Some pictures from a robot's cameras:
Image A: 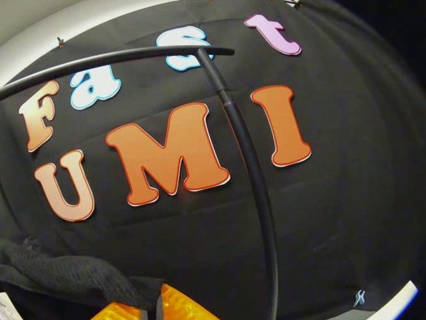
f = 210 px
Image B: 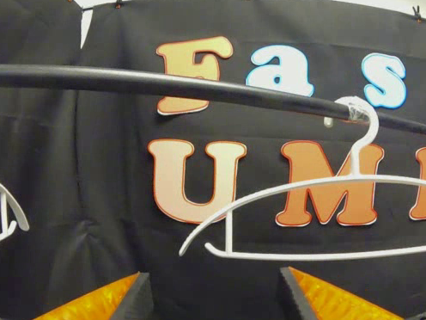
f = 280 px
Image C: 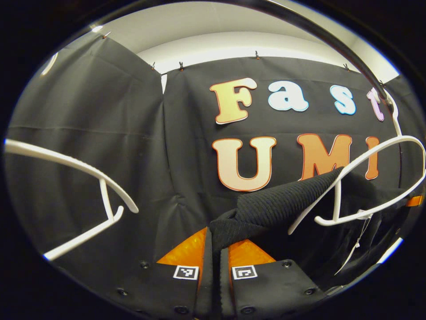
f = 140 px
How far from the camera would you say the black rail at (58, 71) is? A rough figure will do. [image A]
about 166 mm
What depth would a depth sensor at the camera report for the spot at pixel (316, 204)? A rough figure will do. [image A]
about 680 mm
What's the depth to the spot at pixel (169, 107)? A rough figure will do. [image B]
about 991 mm
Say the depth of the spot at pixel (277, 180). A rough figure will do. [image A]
about 683 mm
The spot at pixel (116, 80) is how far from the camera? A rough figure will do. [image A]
about 698 mm
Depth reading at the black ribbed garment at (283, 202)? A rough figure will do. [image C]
about 112 mm
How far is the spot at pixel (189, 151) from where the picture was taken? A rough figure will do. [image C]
about 881 mm
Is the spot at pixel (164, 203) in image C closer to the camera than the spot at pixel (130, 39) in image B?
yes
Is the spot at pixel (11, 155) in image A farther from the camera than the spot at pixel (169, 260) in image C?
yes
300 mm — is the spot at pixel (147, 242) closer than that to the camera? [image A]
no
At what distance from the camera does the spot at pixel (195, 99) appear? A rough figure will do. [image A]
about 691 mm
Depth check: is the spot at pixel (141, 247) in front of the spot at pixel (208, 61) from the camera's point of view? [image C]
yes
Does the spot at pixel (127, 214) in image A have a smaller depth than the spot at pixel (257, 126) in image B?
yes
